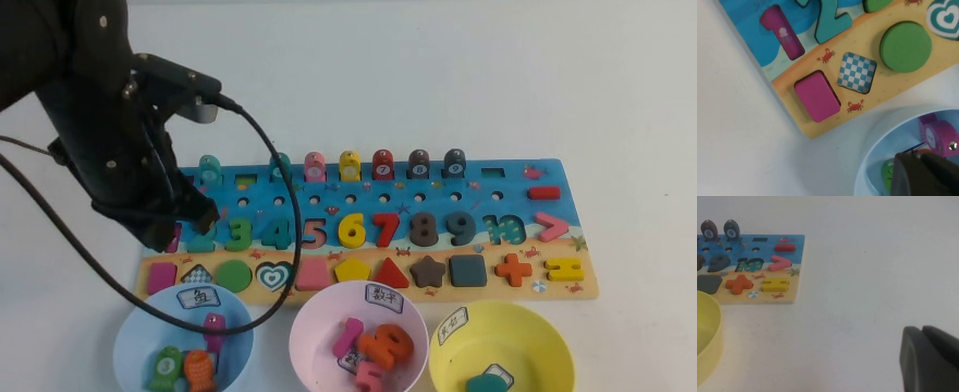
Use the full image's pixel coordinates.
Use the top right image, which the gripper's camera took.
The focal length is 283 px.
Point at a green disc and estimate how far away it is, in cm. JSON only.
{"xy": [905, 45], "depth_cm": 19.0}
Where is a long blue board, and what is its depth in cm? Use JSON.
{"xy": [865, 51], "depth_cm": 19.8}
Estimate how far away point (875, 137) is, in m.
0.190
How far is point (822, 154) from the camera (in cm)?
22.7
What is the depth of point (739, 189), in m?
0.237
